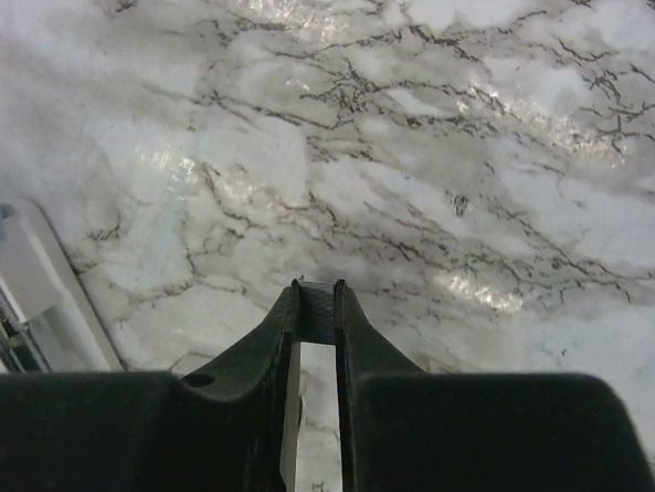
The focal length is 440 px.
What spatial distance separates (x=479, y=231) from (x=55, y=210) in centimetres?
16.4

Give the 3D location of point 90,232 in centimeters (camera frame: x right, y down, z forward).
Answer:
(-9.5, -0.5, 17.5)

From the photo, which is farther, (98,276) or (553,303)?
(98,276)

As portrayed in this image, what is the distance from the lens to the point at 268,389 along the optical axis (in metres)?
0.074

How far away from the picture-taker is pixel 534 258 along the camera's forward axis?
0.506 ft

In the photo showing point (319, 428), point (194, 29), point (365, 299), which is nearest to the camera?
point (194, 29)

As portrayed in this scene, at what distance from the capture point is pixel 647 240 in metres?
0.147

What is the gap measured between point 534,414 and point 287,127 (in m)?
0.134

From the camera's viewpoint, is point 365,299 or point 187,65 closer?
point 187,65

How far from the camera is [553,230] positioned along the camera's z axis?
0.492 feet

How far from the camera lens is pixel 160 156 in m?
0.160

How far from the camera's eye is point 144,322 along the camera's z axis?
187mm

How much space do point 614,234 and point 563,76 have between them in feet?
0.189

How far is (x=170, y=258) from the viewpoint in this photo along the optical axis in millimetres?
174

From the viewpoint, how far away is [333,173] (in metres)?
0.154

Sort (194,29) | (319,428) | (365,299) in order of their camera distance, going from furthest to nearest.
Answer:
(319,428) → (365,299) → (194,29)

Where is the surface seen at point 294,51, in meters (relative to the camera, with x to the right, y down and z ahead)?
(-0.011, -0.064, 0.142)

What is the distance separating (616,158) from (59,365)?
218mm

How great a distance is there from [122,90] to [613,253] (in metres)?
0.184

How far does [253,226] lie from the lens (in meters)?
0.165

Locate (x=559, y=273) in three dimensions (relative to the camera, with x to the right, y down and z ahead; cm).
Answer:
(8.4, 1.0, 15.5)

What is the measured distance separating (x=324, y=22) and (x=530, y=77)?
68 millimetres
